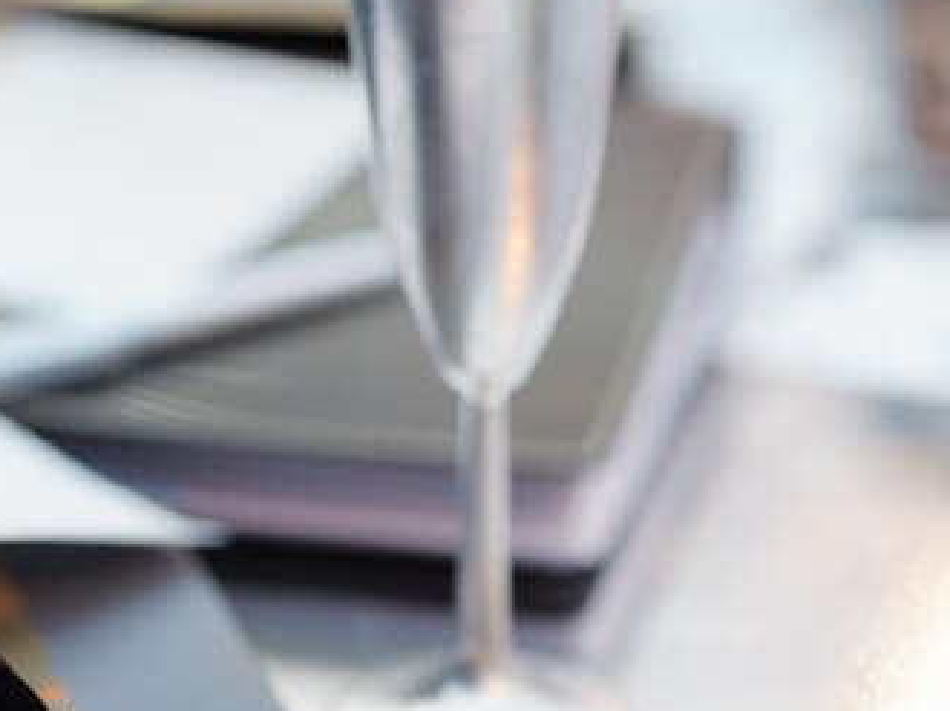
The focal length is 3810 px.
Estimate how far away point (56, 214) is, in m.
1.003
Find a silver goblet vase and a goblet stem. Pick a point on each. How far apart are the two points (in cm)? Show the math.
Silver goblet vase: at (479, 231), depth ~ 75.7 cm
Goblet stem: at (485, 539), depth ~ 78.7 cm
Offset in the image plane ~ 6.6 cm
Depth offset = 78.7 - 75.7 = 3.0 cm
Distance = sqrt(offset in the image plane**2 + depth offset**2) = sqrt(6.6**2 + 3.0**2) = 7.2 cm
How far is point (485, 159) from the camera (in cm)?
74.9
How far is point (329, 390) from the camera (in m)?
0.870
